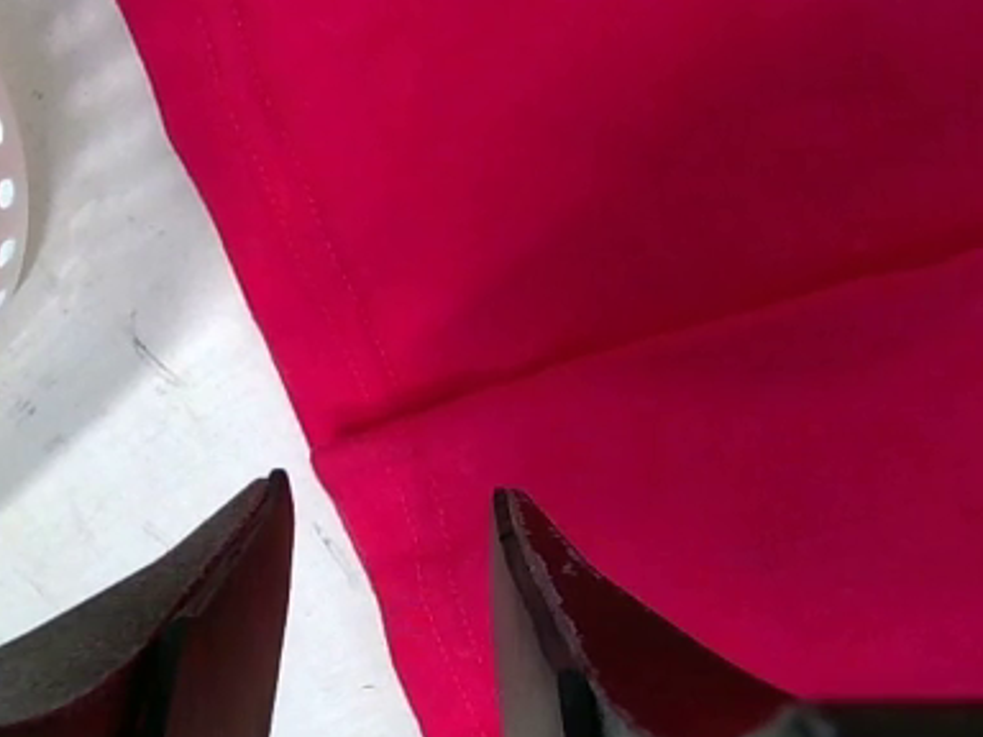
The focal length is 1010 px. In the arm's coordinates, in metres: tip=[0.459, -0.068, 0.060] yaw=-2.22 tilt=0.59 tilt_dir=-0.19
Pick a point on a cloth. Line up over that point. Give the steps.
Cloth: at (720, 162)
Going straight down, the gripper lands at: (464, 405)
Gap right in the image ~ 0.041 m
Gap up in the image ~ 0.046 m
Image right, in the arm's axes = (cos(yaw), sin(yaw)) = (cos(-2.22), sin(-2.22)) = (-0.605, -0.797)
Image up, in the arm's axes = (-sin(yaw), cos(yaw)) = (0.797, -0.605)
Move = gap right * image right + gap up * image up = 0.041 * (-0.605, -0.797) + 0.046 * (0.797, -0.605) = (0.012, -0.061) m
Target = tip + move = (0.459, -0.068) + (0.012, -0.061) = (0.471, -0.129) m
Length of the move = sqrt(0.012**2 + (-0.061)**2) = 0.062 m
Already lined up (within 0.02 m)? 0.062 >= 0.02, so no
